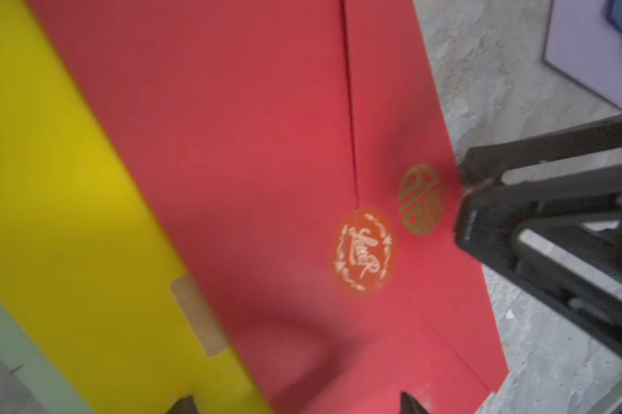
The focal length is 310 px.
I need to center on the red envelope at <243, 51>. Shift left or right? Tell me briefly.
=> To line up with the red envelope at <243, 51>, the gripper must shift left.
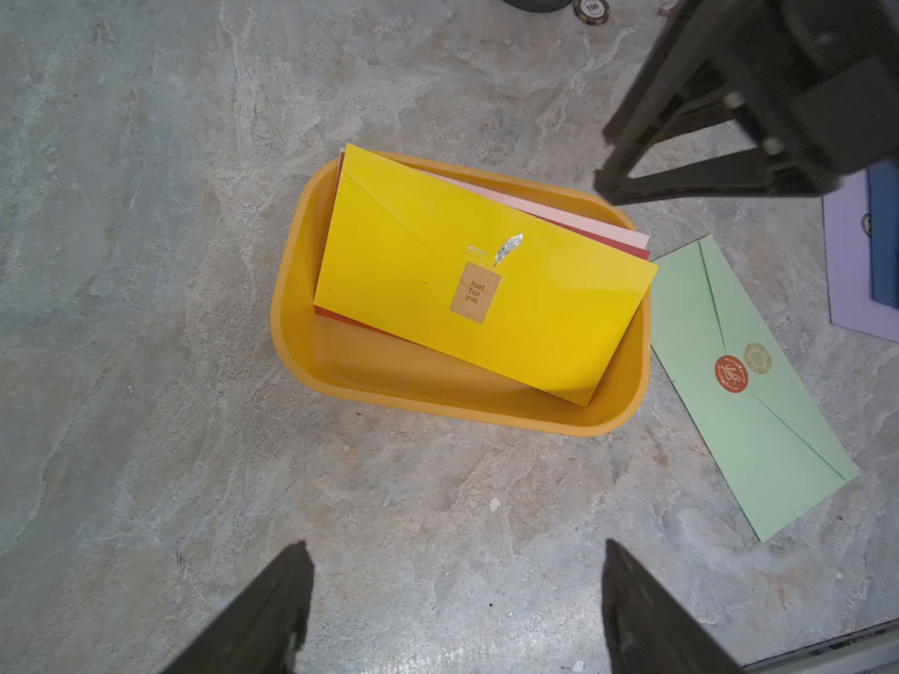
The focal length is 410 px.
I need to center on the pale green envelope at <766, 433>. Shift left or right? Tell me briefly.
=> To line up with the pale green envelope at <766, 433>, the gripper must shift right.
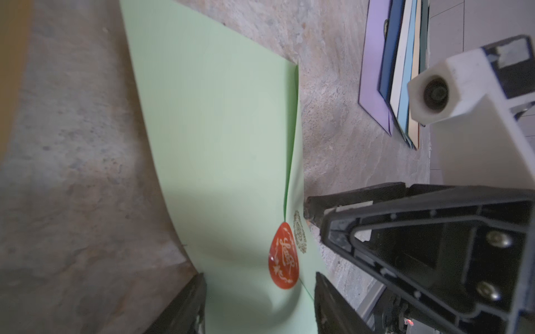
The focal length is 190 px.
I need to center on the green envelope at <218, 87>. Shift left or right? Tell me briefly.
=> To line up with the green envelope at <218, 87>, the gripper must shift left.
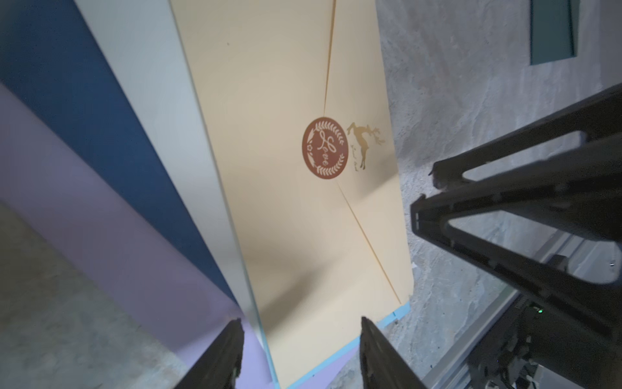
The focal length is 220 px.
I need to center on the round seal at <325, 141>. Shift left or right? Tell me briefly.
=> To line up with the round seal at <325, 141>, the gripper must shift right.
